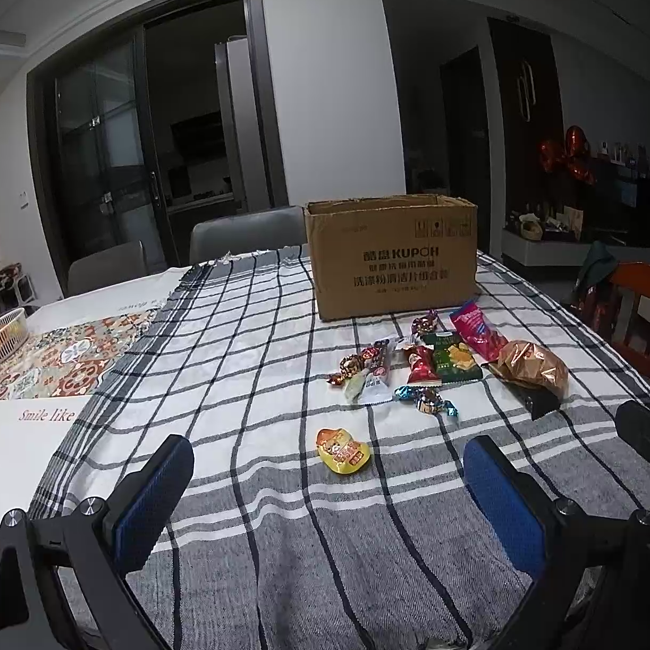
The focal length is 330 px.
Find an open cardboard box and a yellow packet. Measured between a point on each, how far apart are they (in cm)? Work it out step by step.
Open cardboard box: pixel (390, 263), depth ~ 41.8 cm
Yellow packet: pixel (342, 450), depth ~ 24.7 cm
Difference across the image ~ 20.4 cm
Depth difference = 41.8 - 24.7 = 17.1 cm
Straight-line distance = sqrt(difference across the image**2 + depth difference**2) = sqrt(20.4**2 + 17.1**2) = 26.6 cm
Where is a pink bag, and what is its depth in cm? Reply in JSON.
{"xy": [477, 329], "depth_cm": 35.3}
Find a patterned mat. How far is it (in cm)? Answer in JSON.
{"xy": [61, 355], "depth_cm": 49.4}
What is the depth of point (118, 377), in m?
0.397
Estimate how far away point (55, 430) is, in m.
0.307
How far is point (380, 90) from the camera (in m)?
1.216
